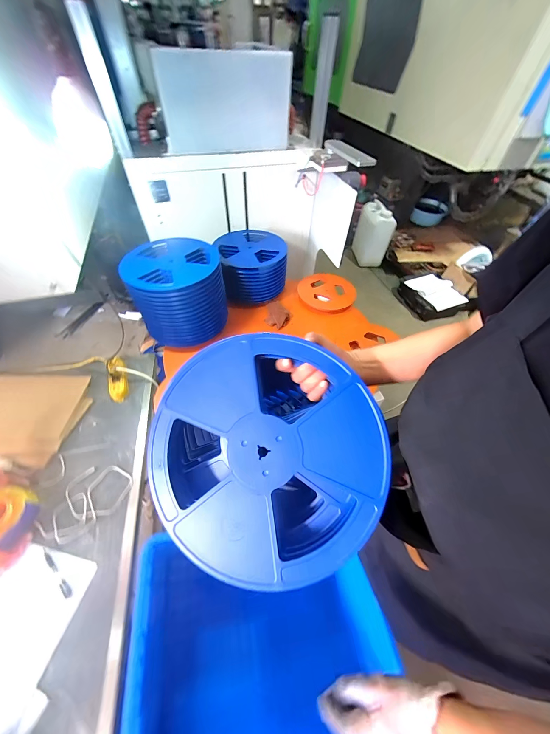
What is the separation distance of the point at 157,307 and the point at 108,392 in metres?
0.364

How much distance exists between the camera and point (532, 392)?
20.0 cm

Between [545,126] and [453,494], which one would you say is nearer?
[453,494]

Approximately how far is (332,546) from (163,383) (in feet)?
2.444

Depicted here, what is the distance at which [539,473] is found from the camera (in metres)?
0.183

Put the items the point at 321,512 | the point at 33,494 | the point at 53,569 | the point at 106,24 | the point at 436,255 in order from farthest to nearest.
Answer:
1. the point at 436,255
2. the point at 106,24
3. the point at 33,494
4. the point at 53,569
5. the point at 321,512

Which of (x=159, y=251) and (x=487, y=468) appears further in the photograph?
(x=159, y=251)

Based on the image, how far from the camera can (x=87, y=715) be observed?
530 mm

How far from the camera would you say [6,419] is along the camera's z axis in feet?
2.773

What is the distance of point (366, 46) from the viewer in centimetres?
179.2

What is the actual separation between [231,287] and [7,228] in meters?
0.643

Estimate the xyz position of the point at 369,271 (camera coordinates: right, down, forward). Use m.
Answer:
(0.797, -0.804, 2.210)

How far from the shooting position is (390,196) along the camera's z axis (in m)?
2.227

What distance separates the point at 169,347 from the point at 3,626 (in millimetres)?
794

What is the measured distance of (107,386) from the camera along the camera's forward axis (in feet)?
3.077

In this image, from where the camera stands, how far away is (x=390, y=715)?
0.294 m

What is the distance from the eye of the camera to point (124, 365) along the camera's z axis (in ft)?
3.261

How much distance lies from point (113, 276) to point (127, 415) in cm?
121.9

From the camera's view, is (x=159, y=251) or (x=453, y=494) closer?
(x=453, y=494)

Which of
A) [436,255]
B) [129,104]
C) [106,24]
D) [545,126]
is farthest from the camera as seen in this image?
[436,255]

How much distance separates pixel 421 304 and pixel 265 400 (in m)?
1.800

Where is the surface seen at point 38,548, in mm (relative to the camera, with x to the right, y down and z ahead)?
(-602, 462, 667)

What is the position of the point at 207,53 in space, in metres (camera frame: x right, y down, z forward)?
(-0.192, -0.893, 0.746)
